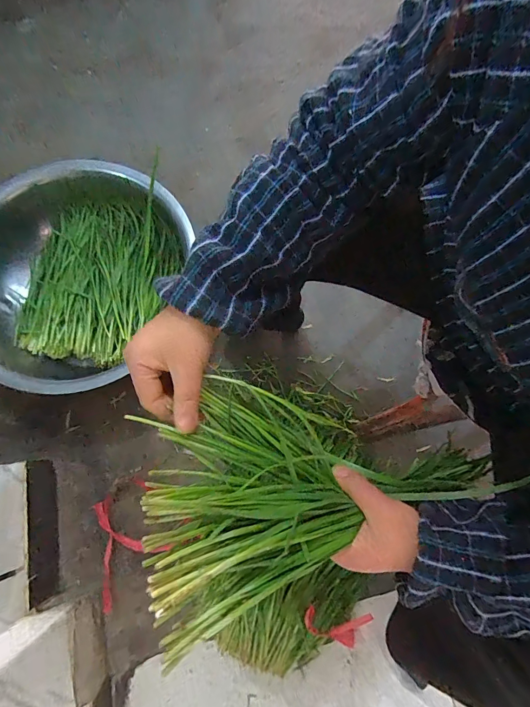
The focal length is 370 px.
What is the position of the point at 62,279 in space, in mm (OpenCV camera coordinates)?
(-442, -163, 796)

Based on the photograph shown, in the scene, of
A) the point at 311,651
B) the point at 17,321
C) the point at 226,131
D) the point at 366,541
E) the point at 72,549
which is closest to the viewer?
the point at 366,541

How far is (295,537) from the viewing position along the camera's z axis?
27.4 cm

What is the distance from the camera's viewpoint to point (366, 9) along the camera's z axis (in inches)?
48.41

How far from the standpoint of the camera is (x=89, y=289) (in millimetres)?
780

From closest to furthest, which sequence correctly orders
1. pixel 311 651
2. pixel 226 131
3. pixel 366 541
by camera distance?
pixel 366 541, pixel 311 651, pixel 226 131

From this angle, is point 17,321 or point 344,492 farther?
point 17,321

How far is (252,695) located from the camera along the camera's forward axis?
66.8 centimetres

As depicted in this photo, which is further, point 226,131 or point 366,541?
point 226,131

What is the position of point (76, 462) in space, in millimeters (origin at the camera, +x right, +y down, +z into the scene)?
(-397, 228, 765)

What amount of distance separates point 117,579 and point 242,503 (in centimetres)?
59.3

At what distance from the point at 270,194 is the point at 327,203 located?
5.2 cm

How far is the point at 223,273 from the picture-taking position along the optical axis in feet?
0.985

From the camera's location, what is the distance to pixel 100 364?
0.761 metres

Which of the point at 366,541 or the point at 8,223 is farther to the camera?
the point at 8,223

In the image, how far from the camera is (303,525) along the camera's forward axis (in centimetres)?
28.3

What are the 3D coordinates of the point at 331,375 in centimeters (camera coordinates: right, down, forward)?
(15.2, 5.1, 83.6)

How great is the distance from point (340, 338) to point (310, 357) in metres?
0.084

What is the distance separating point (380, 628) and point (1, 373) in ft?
2.730

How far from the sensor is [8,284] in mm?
810

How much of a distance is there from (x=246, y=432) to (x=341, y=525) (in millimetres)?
108

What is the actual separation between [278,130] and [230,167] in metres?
0.196

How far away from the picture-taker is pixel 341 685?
647 mm
